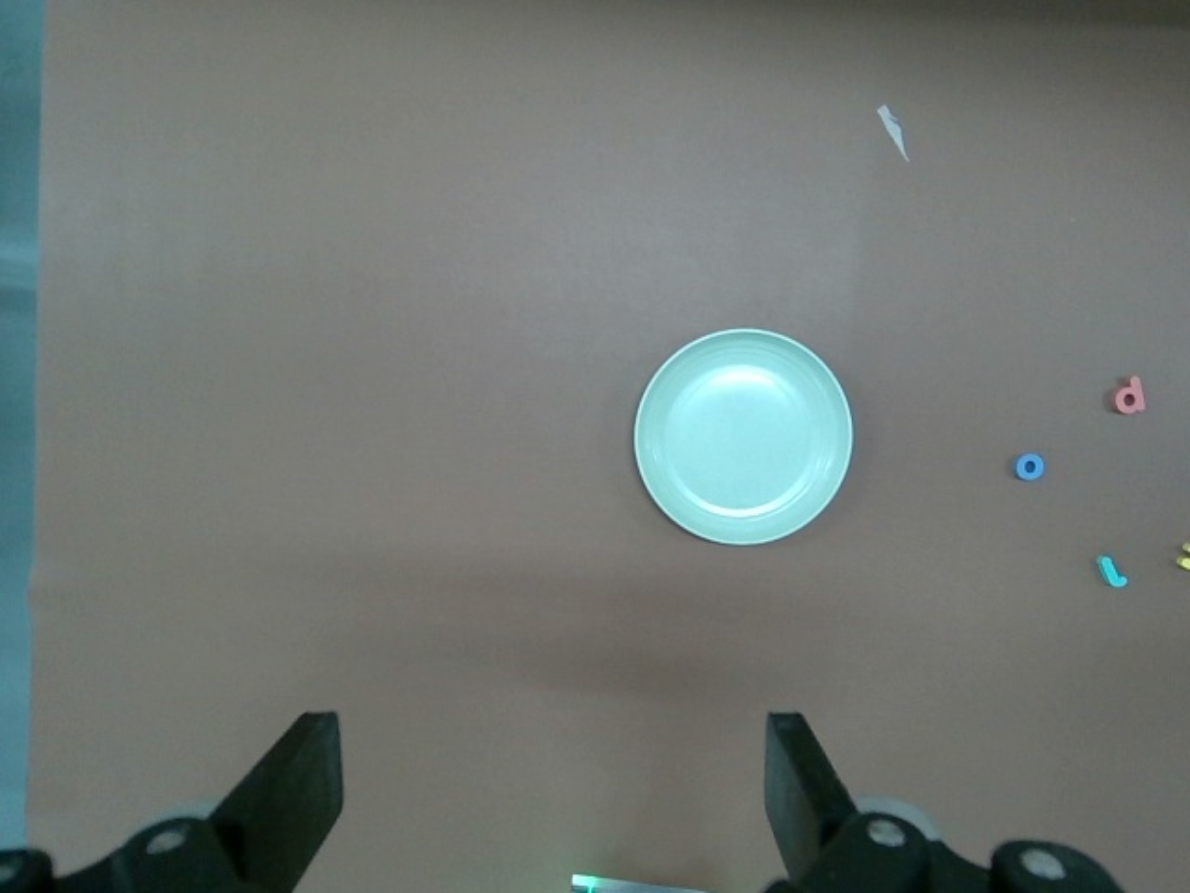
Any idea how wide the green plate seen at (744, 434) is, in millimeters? about 199 millimeters
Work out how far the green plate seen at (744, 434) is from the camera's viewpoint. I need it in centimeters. about 67.5 centimeters
